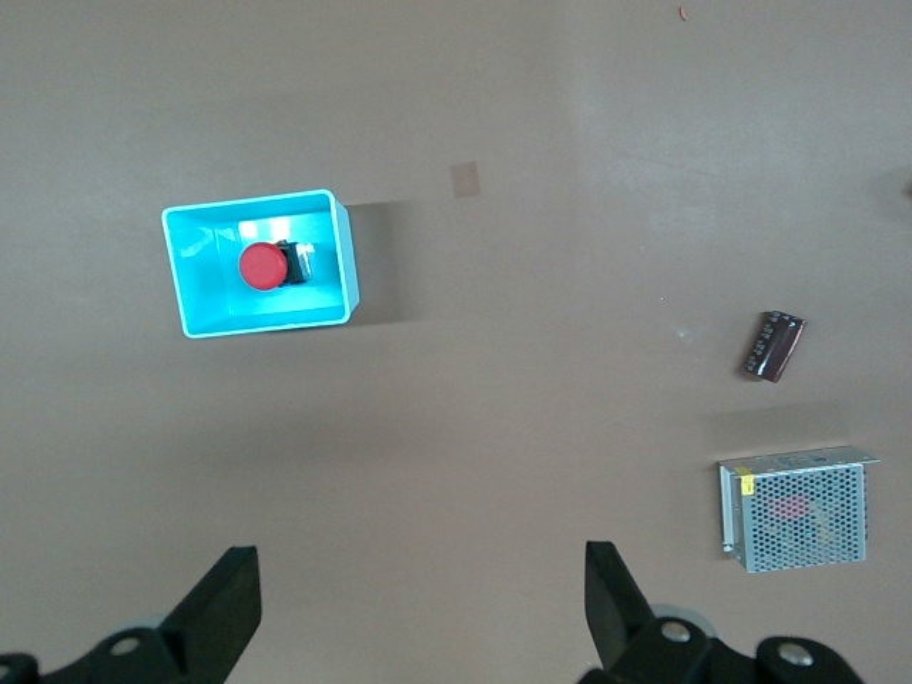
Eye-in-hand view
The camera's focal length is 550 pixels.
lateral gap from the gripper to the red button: 5.9 inches left
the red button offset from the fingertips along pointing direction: 11.6 inches
